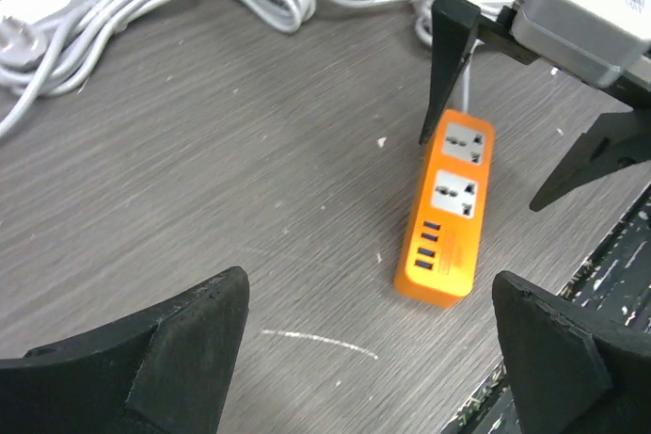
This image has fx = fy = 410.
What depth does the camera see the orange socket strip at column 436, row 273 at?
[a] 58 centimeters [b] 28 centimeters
b
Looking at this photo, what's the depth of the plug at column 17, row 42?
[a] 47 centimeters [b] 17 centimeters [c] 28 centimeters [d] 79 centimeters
c
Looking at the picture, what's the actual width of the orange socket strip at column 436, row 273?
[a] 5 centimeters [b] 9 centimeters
a
